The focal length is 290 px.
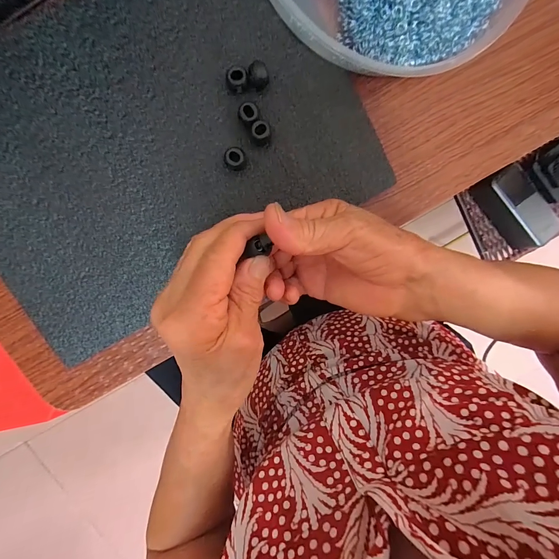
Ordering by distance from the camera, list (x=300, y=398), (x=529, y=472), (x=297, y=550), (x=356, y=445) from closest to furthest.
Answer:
(x=529, y=472)
(x=297, y=550)
(x=356, y=445)
(x=300, y=398)

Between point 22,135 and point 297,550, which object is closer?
point 297,550

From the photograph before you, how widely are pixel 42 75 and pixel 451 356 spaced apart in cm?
45.1

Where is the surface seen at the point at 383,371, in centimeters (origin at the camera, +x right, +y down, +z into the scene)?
(9.5, 8.4, 26.4)

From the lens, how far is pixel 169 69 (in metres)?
0.231

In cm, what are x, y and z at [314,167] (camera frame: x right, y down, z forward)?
(3.0, -9.6, 24.7)

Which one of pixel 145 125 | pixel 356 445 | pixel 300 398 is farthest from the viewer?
pixel 300 398

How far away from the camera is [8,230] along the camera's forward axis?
241mm

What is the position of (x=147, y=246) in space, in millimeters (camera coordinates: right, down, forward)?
(-113, -29, 248)

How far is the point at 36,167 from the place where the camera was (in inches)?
9.32

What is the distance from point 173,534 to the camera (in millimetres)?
240

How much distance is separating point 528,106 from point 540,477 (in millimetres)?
294

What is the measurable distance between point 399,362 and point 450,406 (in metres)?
0.064

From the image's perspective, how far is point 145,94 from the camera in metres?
0.233

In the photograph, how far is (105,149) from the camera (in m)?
0.237

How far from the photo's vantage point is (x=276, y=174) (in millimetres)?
246

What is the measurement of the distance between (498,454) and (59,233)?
351 mm

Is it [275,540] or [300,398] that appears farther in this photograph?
[300,398]

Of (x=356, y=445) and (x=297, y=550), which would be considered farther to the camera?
(x=356, y=445)

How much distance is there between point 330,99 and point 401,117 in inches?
2.71

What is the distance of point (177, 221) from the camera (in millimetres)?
247

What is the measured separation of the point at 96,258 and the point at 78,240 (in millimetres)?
21

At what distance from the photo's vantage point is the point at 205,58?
0.762ft
